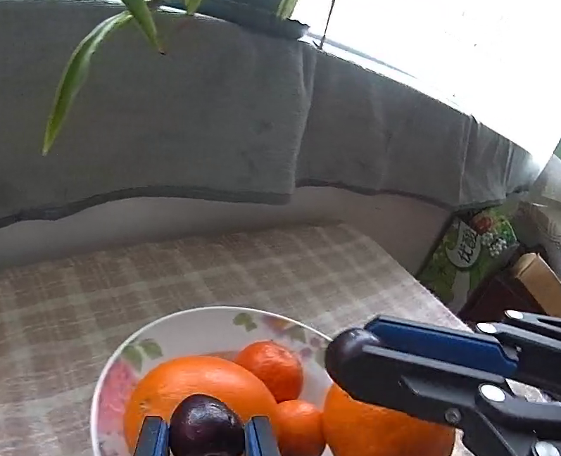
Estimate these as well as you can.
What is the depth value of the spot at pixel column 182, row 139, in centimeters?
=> 33 cm
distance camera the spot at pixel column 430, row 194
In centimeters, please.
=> 64 cm
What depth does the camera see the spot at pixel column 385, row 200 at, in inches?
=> 23 in
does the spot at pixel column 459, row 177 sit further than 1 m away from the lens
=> no
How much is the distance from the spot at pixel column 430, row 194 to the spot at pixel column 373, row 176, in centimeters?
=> 16 cm
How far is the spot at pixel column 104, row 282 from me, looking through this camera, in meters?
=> 0.29 m
